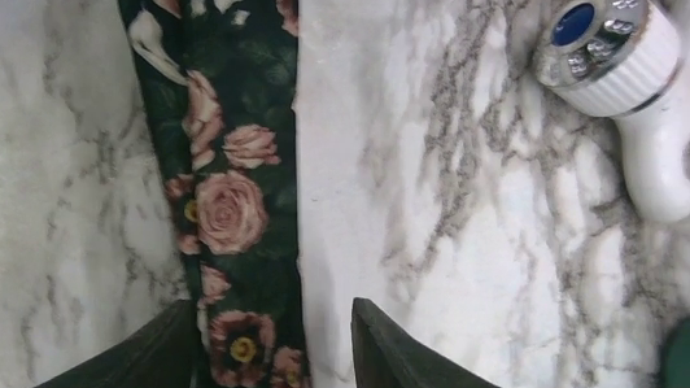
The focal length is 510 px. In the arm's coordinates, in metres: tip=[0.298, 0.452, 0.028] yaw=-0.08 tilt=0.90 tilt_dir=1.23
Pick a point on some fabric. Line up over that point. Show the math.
Fabric: pixel (208, 4)
Where the gripper would land: (270, 311)
Error right in the picture: about -0.019 m
Error up in the picture: about 0.084 m
Picture right, in the arm's axes = (cos(yaw), sin(yaw)) = (cos(-0.08), sin(-0.08)) = (0.997, -0.080)
Picture up, in the arm's axes = (-sin(yaw), cos(yaw)) = (0.080, 0.997)
Move = error right * picture right + error up * picture up = -0.019 * (0.997, -0.080) + 0.084 * (0.080, 0.997) = (-0.012, 0.085) m
Target = tip + move = (0.298, 0.452) + (-0.012, 0.085) = (0.286, 0.537) m
Distance to move = sqrt((-0.012)^2 + 0.085^2) = 0.086 m
Lined up already (within 0.02 m)? 0.086 >= 0.02, so no
